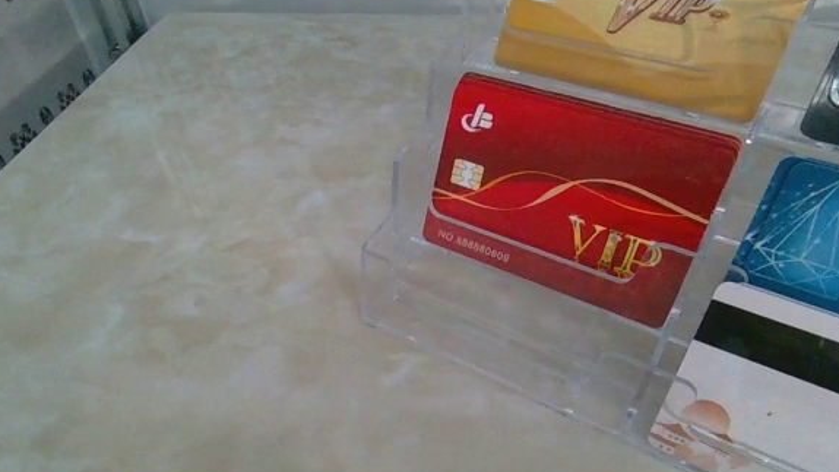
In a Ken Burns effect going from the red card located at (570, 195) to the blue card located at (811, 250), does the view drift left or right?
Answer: right
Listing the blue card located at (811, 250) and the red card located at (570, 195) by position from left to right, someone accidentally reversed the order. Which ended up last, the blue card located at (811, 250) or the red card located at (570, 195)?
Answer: the red card
